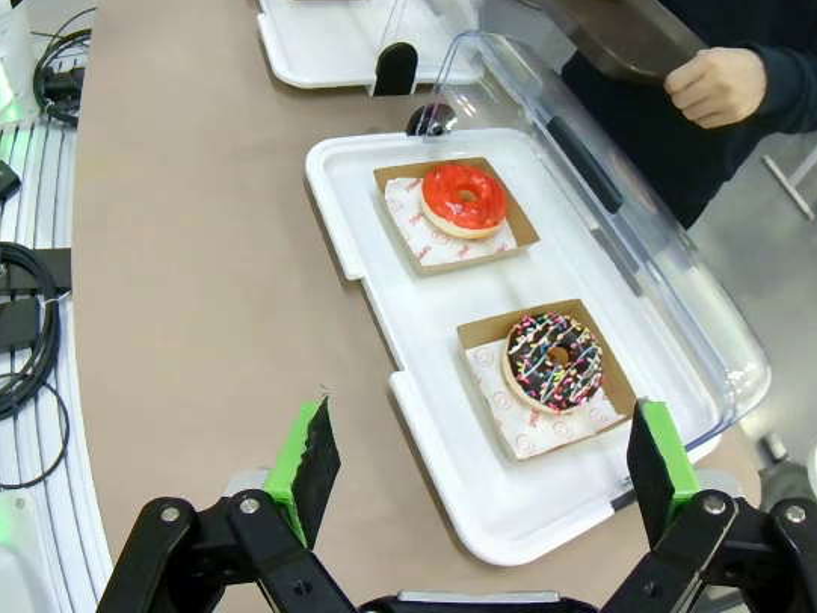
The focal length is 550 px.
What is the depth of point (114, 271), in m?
0.427
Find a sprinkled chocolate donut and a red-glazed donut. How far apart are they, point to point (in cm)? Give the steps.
Sprinkled chocolate donut: pixel (554, 357), depth ≈ 47.4 cm
Red-glazed donut: pixel (464, 201), depth ≈ 57.0 cm
Difference in the image plane ≈ 16.8 cm
Depth difference = 57.0 - 47.4 = 9.6 cm
Total distance = sqrt(difference in the image plane^2 + depth difference^2) = sqrt(16.8^2 + 9.6^2) = 19.3 cm
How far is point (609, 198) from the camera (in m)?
0.375
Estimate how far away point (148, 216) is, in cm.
47.3
